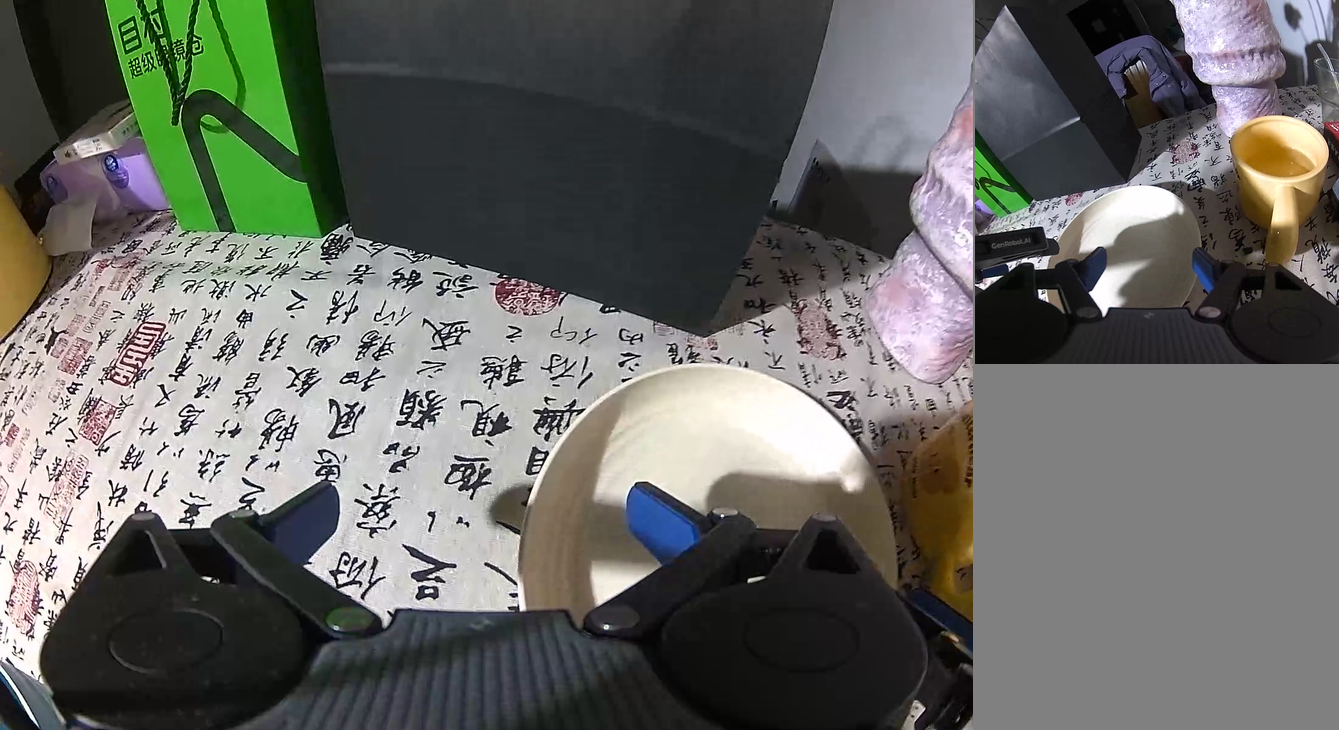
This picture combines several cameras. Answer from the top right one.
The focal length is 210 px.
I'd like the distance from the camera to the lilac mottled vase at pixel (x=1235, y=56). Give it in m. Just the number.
0.204
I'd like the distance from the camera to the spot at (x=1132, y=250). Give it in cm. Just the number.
24.1
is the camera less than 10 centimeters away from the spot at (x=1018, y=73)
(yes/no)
no
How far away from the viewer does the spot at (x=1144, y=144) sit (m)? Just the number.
0.407
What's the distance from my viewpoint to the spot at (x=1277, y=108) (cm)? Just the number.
26.6
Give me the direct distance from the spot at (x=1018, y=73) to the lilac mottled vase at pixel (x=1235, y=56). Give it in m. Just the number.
0.281
